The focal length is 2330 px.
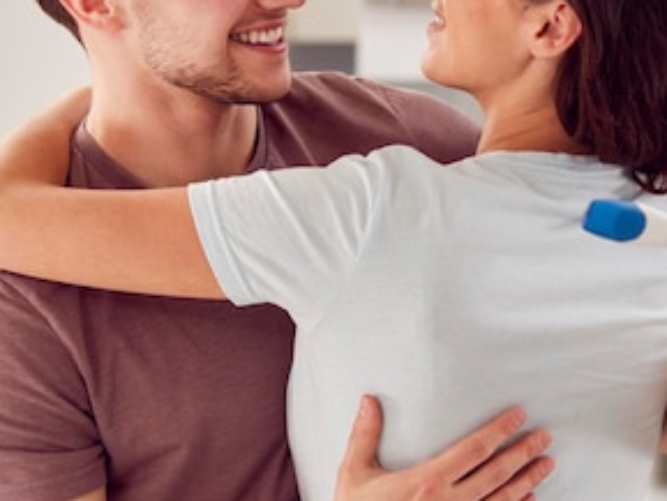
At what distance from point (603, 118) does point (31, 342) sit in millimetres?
461

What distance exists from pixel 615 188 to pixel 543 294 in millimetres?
108

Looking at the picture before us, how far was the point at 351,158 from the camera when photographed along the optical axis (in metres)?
1.62

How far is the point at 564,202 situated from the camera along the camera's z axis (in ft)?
5.31

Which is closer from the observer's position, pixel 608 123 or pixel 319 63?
pixel 608 123

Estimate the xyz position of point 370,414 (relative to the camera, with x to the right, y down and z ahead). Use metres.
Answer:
(0.03, 0.11, 1.61)

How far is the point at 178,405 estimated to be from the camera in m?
1.79

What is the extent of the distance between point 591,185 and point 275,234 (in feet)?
0.76

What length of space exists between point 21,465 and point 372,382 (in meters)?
0.29

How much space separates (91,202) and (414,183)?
245 mm

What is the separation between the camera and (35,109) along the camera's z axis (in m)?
2.85

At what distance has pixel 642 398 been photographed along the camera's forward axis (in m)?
1.68

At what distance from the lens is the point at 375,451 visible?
1626 millimetres

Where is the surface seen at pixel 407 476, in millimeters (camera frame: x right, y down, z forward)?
(51, 155, 1606)

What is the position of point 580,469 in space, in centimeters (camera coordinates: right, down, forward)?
(18, 16, 166)

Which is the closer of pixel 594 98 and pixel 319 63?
pixel 594 98

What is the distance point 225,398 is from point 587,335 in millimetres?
313

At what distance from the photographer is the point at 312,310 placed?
1600mm

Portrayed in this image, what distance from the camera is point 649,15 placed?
1.60 meters

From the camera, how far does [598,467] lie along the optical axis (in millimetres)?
1668

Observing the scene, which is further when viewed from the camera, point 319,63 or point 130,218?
point 319,63
